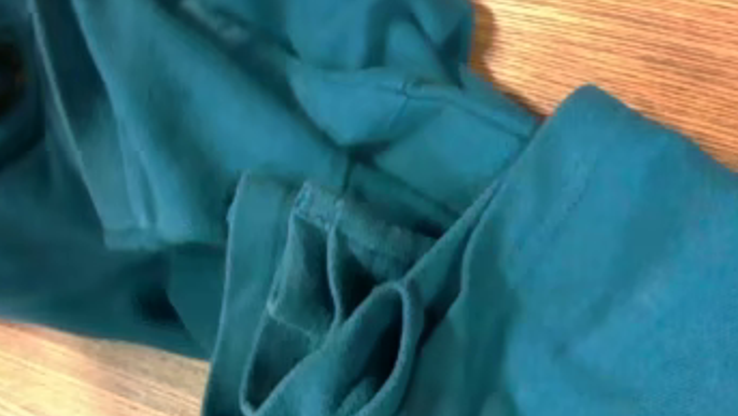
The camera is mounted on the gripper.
So which is further, point (450,251) or point (149,337)? Tell me briefly.
Answer:
I think point (149,337).
How far from the camera would you say point (257,42) is in cm? Tell me briefly.
Answer:
Point (257,42) sits about 28.6 cm away.
Estimate how far from the lens point (274,175) is. (Unit: cm) Tell me briefly.
Answer:
Approximately 27.2 cm.
i need the depth for point (130,149)
(Unit: cm) Tell me briefly.
Answer:
28.0 cm or so.
Tell me the distance between point (450,251) and point (558,22). (Unit: cm) Tell me briefly.
Answer:
Roughly 9.2 cm in a straight line.
What's the camera depth reading for point (562,46) in cm? Tell me briefly.
Answer:
The depth is 25.0 cm.
the depth at point (558,22) in cm? Tell me briefly.
Answer:
About 25.1 cm from the camera.
